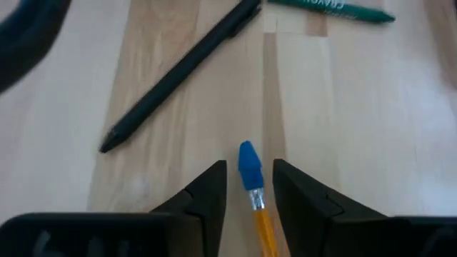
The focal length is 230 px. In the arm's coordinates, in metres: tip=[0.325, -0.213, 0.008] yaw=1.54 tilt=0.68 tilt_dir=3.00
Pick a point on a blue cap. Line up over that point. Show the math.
Blue cap: pixel (248, 163)
Where the gripper would land: (249, 173)
Offset right in the picture ≈ 0.000 m
Offset up in the picture ≈ 0.005 m
Picture right, in the arm's axes = (cos(yaw), sin(yaw)) = (cos(1.54), sin(1.54)) = (0.031, 1.000)
Picture up, in the arm's axes = (-sin(yaw), cos(yaw)) = (-1.000, 0.031)
Move = offset right · picture right + offset up · picture up = 0.000 · (0.031, 1.000) + 0.005 · (-1.000, 0.031) = (-0.005, 0.000) m
Target = tip + move = (0.325, -0.213) + (-0.005, 0.000) = (0.320, -0.213) m
Length of the move = √((-0.005)² + 0.000²) = 0.005 m
Lined up before moving (within 0.02 m)? 0.005 < 0.02, so yes
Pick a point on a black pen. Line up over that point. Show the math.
Black pen: pixel (178, 71)
Where the gripper would land: (249, 173)
Offset right in the picture ≈ -0.039 m
Offset up in the picture ≈ 0.059 m
Picture right, in the arm's axes = (cos(yaw), sin(yaw)) = (cos(1.54), sin(1.54)) = (0.031, 1.000)
Picture up, in the arm's axes = (-sin(yaw), cos(yaw)) = (-1.000, 0.031)
Move = offset right · picture right + offset up · picture up = -0.039 · (0.031, 1.000) + 0.059 · (-1.000, 0.031) = (-0.060, -0.037) m
Target = tip + move = (0.325, -0.213) + (-0.060, -0.037) = (0.265, -0.250) m
Length of the move = √((-0.060)² + (-0.037)²) = 0.070 m
Lined up before moving (within 0.02 m)? 0.070 ≥ 0.02, so no
